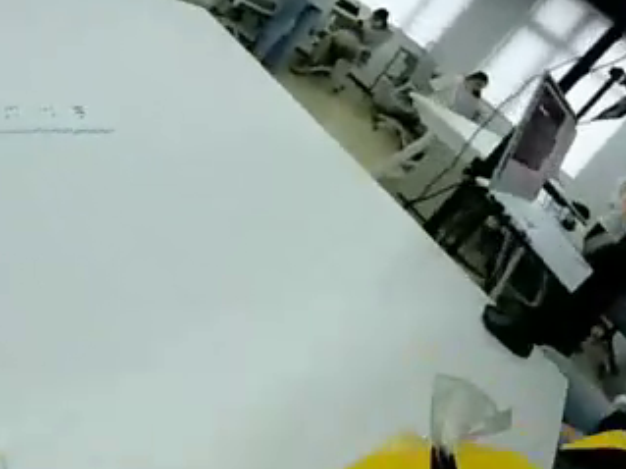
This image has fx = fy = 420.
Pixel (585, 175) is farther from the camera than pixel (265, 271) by 3277 mm.
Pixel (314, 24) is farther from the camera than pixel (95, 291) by 3182 mm.
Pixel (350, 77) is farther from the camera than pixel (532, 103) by 3504 mm.
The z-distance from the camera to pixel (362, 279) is 463 mm.
